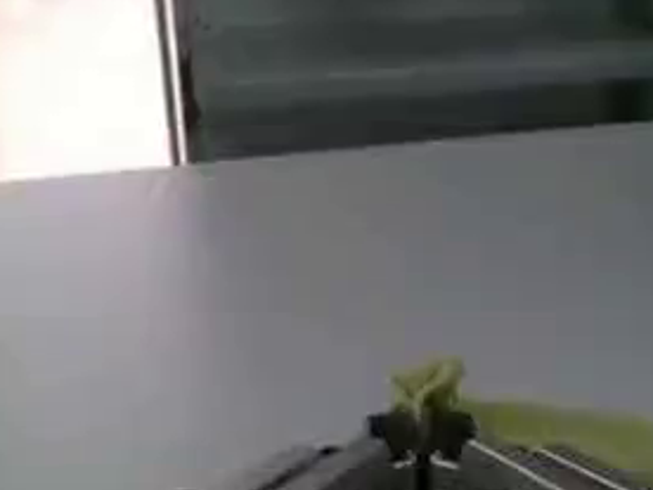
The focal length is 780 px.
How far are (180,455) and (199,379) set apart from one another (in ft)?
0.159

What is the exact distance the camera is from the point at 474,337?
0.356 meters

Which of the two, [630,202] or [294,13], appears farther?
[294,13]

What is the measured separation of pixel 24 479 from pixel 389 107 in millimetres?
1296

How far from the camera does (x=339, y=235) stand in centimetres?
46.4

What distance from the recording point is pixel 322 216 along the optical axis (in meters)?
0.492

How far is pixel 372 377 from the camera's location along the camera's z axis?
0.329 metres

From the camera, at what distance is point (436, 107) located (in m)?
1.529

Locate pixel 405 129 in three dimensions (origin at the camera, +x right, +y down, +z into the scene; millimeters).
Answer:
(159, -230, 1539)

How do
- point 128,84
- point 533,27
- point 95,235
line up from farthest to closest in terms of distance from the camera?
point 128,84, point 533,27, point 95,235

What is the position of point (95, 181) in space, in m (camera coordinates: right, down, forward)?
(-0.162, -0.045, 0.560)

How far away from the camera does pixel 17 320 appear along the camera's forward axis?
0.385 metres

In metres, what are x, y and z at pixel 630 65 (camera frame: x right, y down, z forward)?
(0.495, -0.293, 1.238)

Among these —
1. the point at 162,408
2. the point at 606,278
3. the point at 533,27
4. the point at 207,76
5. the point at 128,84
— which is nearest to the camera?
the point at 162,408

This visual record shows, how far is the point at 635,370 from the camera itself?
1.073 ft

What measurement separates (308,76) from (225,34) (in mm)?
316

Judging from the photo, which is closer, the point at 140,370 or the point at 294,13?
the point at 140,370

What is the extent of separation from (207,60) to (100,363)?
0.949 metres

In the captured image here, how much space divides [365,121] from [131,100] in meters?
0.497

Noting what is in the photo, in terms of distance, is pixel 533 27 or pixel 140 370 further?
pixel 533 27

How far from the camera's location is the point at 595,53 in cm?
124.7

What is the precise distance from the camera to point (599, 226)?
0.469m

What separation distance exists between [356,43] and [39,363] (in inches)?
41.69
